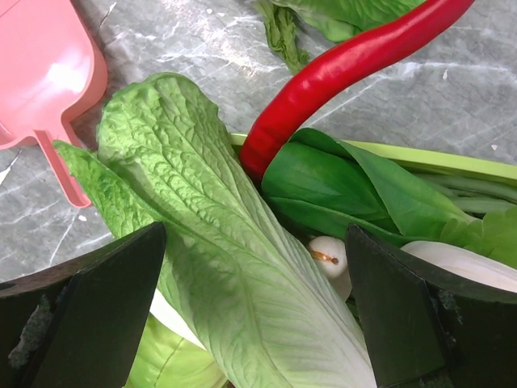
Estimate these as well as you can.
Query: If the dustpan at pixel 52,65 were pulled directly toward the red chili at pixel 380,48, would it move to the left or right in the image?
Result: right
Query: Looking at a transparency of this image from the side where it reads correctly, is the red chili at pixel 380,48 to the right or left?
Result: right
Query: If the robot turns its camera a little to the right, does the dustpan at pixel 52,65 move toward the middle of the view?
Result: no
